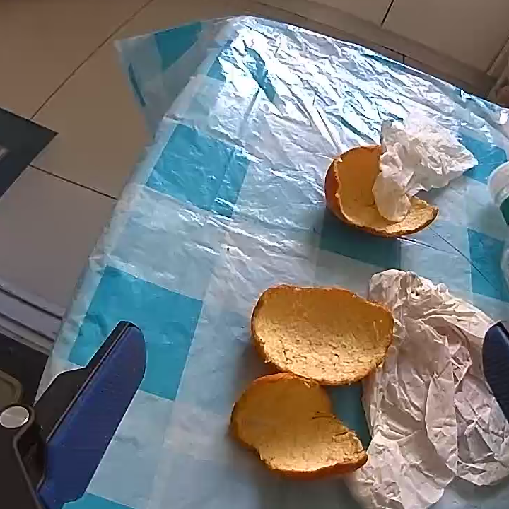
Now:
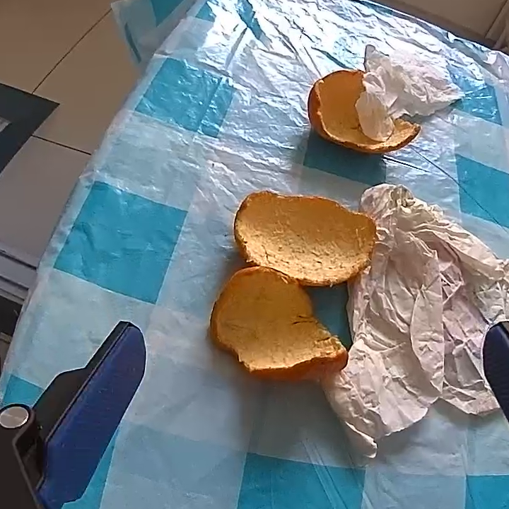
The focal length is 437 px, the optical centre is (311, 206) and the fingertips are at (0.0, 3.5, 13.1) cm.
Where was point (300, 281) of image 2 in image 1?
[320, 382]
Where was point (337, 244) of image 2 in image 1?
[354, 336]
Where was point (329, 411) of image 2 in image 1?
[351, 503]
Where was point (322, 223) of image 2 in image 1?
[339, 314]
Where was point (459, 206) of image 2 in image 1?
[471, 286]
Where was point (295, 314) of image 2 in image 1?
[314, 410]
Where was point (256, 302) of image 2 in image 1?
[276, 401]
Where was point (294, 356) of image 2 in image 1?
[314, 454]
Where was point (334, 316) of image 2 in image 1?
[350, 410]
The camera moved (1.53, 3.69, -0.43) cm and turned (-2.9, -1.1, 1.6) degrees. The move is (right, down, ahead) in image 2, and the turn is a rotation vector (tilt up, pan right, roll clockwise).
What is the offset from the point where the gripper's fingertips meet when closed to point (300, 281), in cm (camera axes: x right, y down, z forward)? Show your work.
In image 1: (320, 382)
Lens distortion: too large to triangulate
Estimated depth: about 20.0 cm
Right of the camera = (x - centre x) * depth / focal length = (300 - 311) * 20.0 / 437 = -0.5 cm
Down from the camera = (y - centre y) * depth / focal length = (281 - 206) * 20.0 / 437 = 3.4 cm
Offset = (right, down, depth) - fingertips = (-0.5, 3.4, 20.0) - (0.0, 3.5, 13.1) = (-0.5, -0.1, 6.9) cm
Between the fingers? no
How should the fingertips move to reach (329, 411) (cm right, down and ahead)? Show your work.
In image 1: (351, 503)
Lens distortion: too large to triangulate
Estimated depth: about 18.6 cm
Right of the camera: about 0.8 cm
Down from the camera: about 9.5 cm
Offset = (right, down, depth) - fingertips = (0.8, 9.5, 18.6) - (0.0, 3.5, 13.1) = (0.8, 6.0, 5.5) cm
Between the fingers? no
